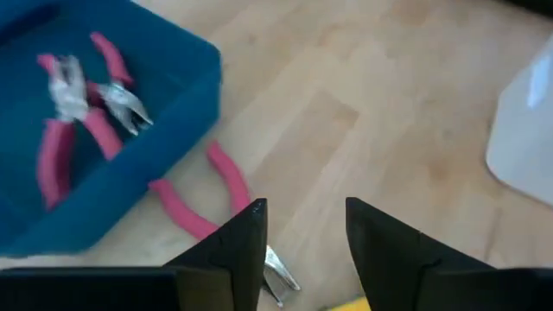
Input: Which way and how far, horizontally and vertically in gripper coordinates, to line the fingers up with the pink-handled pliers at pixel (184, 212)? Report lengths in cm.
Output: left: 8.1, down: 5.5
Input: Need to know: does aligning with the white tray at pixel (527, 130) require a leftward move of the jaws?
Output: nope
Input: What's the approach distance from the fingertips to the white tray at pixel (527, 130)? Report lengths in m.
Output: 0.100
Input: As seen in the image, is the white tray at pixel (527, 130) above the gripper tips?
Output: yep
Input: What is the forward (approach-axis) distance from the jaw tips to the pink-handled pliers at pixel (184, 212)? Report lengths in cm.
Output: 8.7
